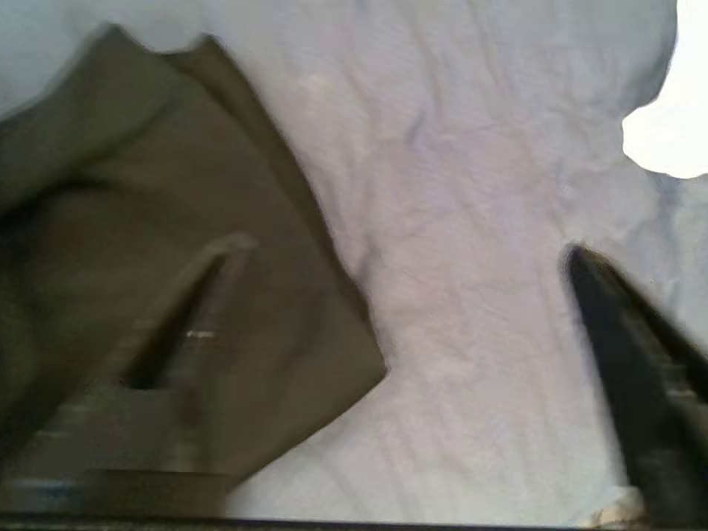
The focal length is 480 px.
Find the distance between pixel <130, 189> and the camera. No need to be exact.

32 centimetres

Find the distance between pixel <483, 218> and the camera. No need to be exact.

40 centimetres

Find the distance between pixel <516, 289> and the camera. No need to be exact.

40 centimetres

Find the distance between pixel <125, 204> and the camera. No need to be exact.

32 centimetres

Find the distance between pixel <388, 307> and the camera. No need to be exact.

37 centimetres

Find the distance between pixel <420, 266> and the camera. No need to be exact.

38 centimetres

